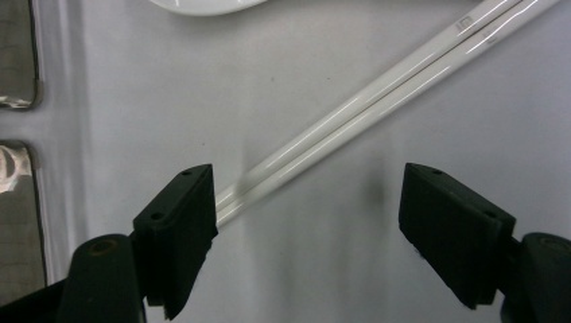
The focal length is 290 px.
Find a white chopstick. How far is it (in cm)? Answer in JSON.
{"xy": [331, 144], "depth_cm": 11.9}
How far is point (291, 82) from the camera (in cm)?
12.0
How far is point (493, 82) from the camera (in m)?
0.108
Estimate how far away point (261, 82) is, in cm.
12.1
